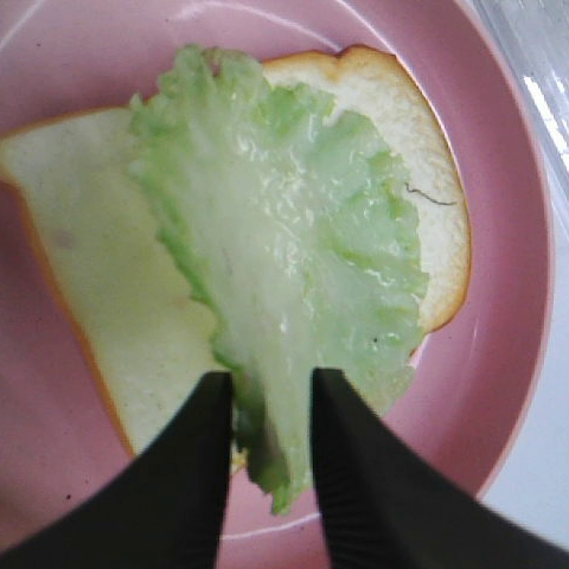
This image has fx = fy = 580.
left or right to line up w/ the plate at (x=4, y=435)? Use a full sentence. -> Relative to the end effector, the plate at (x=4, y=435) falls on the left.
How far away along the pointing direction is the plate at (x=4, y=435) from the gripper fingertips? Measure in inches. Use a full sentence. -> For the fingertips to be even with the plate at (x=4, y=435), the arm must advance 1.0 inches.
